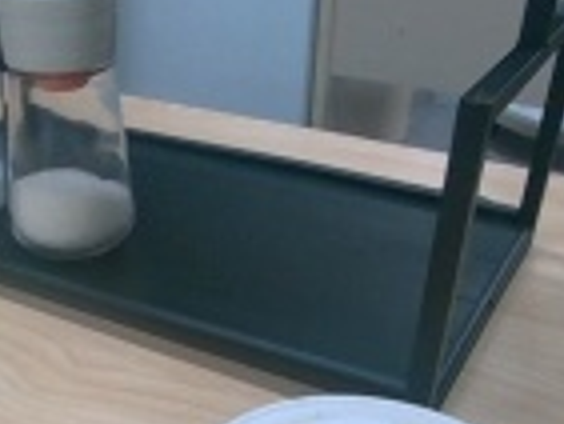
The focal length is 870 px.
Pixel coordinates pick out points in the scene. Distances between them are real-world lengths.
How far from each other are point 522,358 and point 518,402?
38mm

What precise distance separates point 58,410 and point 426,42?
1.563 m

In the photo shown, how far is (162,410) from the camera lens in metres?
0.342

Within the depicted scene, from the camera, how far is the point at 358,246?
489 millimetres

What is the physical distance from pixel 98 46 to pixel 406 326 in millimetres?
197

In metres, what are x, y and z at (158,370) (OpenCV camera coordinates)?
(-0.053, 0.068, 0.368)

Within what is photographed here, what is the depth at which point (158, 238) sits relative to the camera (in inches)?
18.84

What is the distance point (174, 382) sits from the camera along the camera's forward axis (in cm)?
36.1

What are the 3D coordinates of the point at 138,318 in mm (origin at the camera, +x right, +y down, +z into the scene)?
(-67, 50, 400)

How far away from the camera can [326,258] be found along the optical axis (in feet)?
1.550

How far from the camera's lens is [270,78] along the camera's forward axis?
6.452 feet

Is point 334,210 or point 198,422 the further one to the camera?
point 334,210

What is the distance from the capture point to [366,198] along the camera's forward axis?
21.71 inches

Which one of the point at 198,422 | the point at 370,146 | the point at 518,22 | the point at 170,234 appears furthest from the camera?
the point at 518,22

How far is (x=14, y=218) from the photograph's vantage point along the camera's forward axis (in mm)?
450

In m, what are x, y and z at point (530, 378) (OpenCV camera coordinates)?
(0.112, 0.077, 0.415)

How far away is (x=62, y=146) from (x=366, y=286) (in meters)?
0.167

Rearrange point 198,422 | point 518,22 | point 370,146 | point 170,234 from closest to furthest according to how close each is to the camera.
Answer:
point 198,422 → point 170,234 → point 370,146 → point 518,22

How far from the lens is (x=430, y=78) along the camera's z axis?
183.2 cm

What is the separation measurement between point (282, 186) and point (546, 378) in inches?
8.35

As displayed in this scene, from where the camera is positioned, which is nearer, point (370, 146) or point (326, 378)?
point (326, 378)

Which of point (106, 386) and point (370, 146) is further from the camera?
point (370, 146)

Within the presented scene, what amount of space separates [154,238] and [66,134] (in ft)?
0.265
